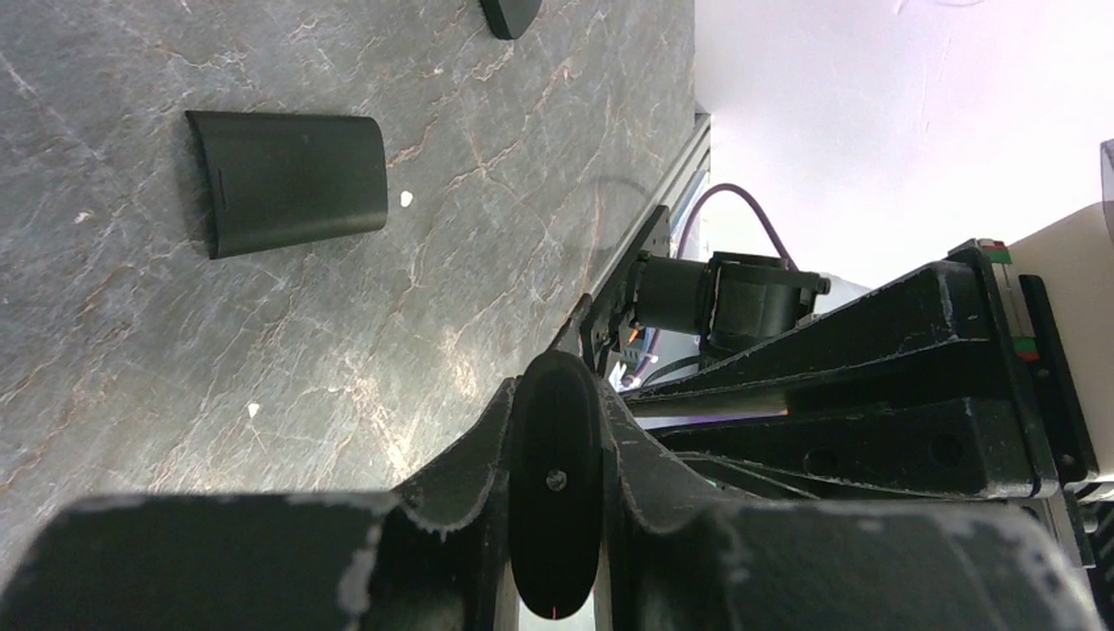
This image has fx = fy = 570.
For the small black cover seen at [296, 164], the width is 39 mm.
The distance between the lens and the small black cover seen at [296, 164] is 171 mm.
